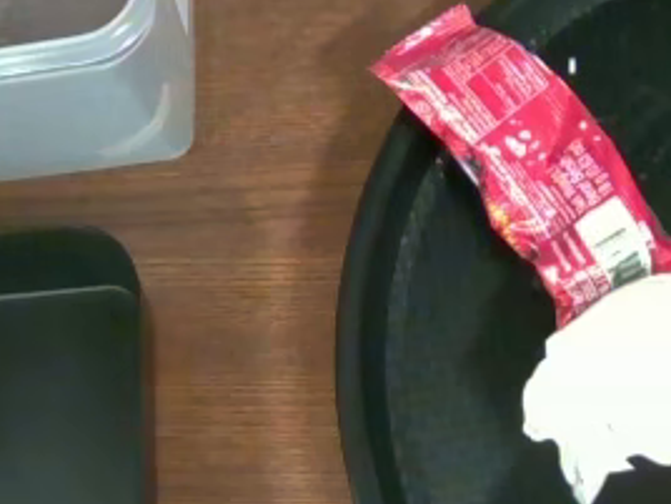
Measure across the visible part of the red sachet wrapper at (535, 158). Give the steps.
Real size ≈ 4.5 cm
Opposite edges: (483, 196), (593, 117)
Size in the image = √((593 − 483)² + (196 − 117)²) = 135 px
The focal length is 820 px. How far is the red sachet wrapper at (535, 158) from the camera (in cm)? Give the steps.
Depth = focal length × real size ÷ size in the image = 820 × 4.5 ÷ 135 = 27.3 cm
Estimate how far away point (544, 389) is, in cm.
25.5
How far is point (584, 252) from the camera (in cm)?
26.7
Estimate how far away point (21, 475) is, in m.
0.281
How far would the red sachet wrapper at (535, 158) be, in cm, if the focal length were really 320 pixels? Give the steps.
Depth = focal length × real size ÷ size in the image = 320 × 4.5 ÷ 135 = 10.7 cm
